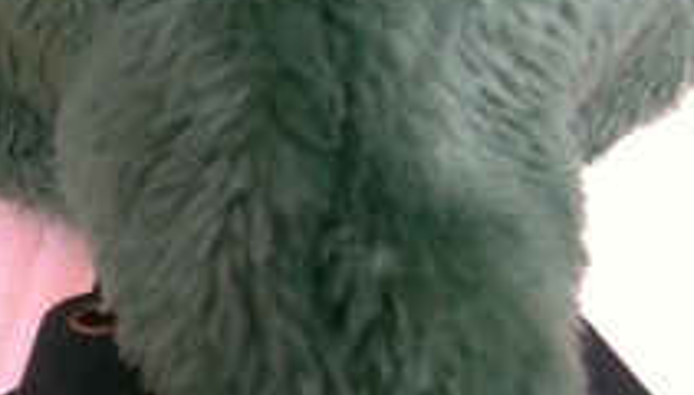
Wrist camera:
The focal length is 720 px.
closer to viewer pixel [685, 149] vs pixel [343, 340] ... pixel [343, 340]
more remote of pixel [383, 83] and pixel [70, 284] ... pixel [70, 284]
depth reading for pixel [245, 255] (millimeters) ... 64
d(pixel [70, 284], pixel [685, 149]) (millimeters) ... 107
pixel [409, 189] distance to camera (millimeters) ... 64
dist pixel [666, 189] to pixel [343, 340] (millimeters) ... 92
